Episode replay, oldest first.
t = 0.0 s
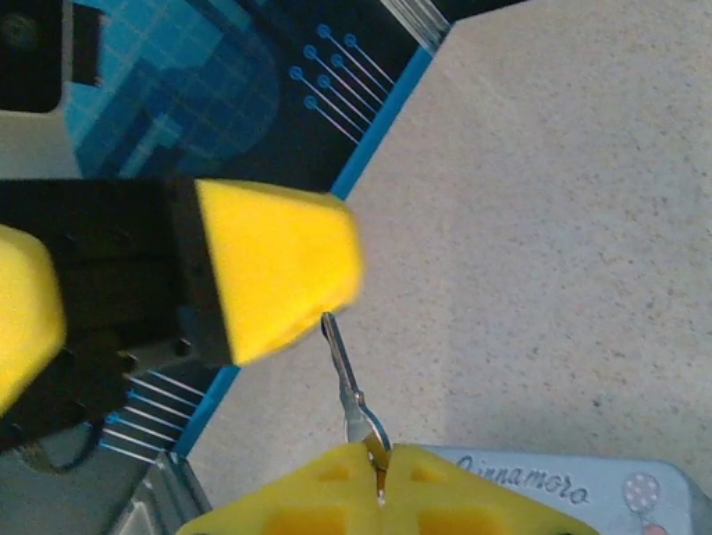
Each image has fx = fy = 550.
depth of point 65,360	15 cm
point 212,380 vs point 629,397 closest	point 629,397
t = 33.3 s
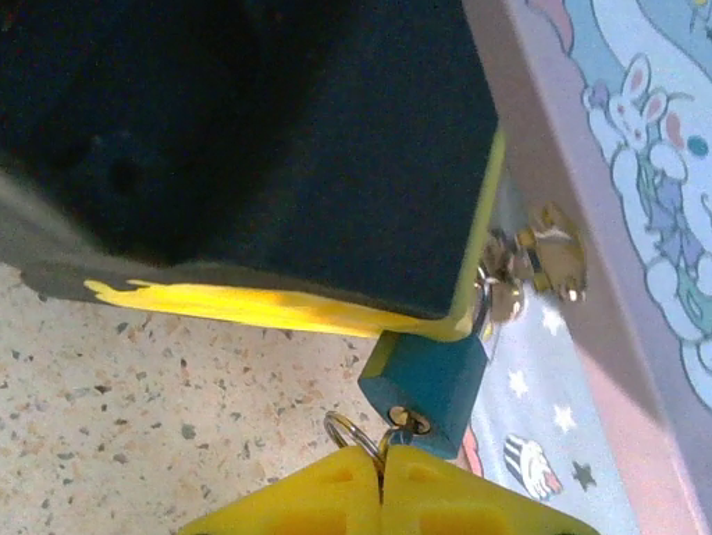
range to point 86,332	13 cm
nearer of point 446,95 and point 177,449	point 446,95
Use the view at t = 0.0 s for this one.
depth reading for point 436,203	59 cm
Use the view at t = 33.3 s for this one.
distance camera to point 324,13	6 cm
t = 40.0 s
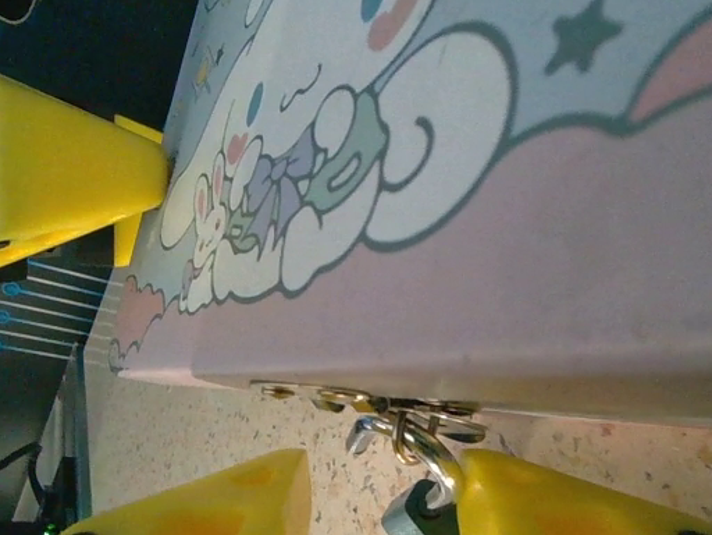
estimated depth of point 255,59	10 cm
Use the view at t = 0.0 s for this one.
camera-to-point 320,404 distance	55 cm
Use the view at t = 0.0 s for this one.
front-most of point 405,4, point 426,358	point 426,358
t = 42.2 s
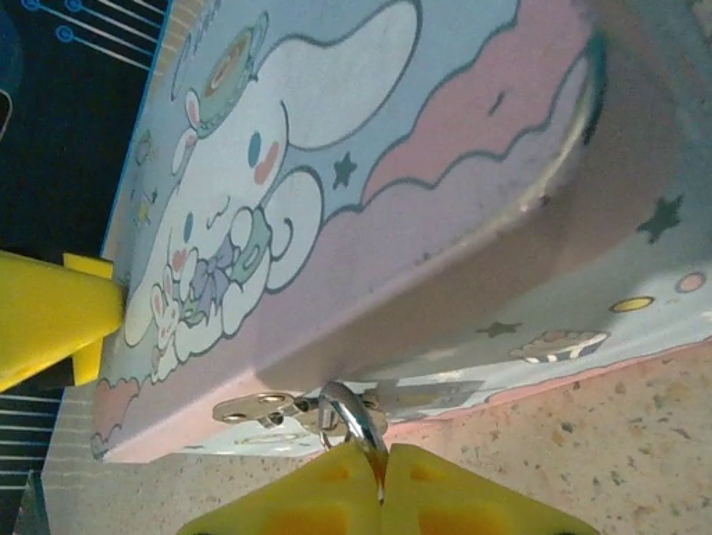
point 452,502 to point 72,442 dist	55 cm
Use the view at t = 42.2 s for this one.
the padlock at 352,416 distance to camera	9 cm
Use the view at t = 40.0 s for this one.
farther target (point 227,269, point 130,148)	point 130,148
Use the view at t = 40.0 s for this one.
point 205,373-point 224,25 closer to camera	point 205,373
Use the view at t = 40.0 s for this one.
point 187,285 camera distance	10 cm
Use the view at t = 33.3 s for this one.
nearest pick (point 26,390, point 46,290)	point 46,290
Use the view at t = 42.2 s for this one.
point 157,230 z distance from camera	15 cm
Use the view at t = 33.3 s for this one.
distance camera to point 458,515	7 cm
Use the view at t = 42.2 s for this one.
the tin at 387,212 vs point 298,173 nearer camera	the tin at 387,212
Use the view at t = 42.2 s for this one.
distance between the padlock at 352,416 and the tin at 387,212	4 cm
